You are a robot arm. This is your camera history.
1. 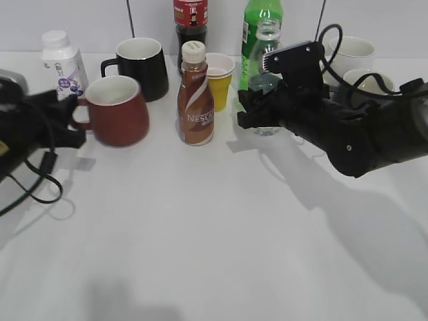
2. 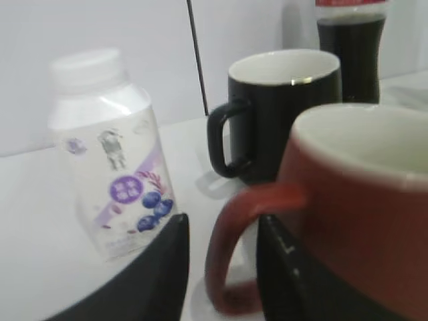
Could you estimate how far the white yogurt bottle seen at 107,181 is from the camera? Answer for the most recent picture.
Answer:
189 mm.
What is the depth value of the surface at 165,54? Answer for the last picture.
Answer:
363 mm.
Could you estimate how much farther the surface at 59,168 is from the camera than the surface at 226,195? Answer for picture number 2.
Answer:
76 mm.
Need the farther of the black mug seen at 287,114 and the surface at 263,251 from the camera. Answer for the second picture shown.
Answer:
The black mug seen at 287,114.
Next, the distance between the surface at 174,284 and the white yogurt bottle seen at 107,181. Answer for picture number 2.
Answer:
113 mm.
